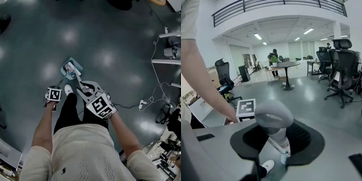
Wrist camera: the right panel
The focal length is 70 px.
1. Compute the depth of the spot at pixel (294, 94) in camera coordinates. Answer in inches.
66.5 in
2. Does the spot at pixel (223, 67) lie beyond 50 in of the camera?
yes
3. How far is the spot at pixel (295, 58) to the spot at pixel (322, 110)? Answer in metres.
5.918 m
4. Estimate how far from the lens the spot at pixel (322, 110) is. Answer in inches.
40.0 in
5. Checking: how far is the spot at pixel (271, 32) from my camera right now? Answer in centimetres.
361.9 cm
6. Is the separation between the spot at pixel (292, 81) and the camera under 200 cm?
no
